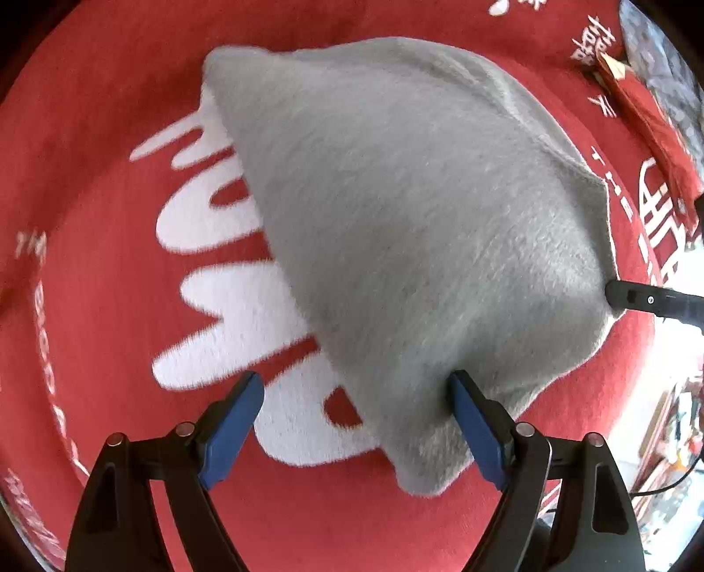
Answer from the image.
Depth of point column 287, row 377 from the viewer? Use inches. Just the number. 5.1
Less than 3 inches from the camera: is that where point column 411, row 210 is? Yes or no? no
Range to point column 221, row 232? Use inches. Just the number. 5.5
Which one's nearer, point column 390, row 121 or point column 539, row 463? point column 539, row 463
What is the distance between the camera and point column 424, row 439? Use inches. Just the number. 4.3
Depth estimate for point column 175, row 147, please. Use inches. Just the number. 5.8
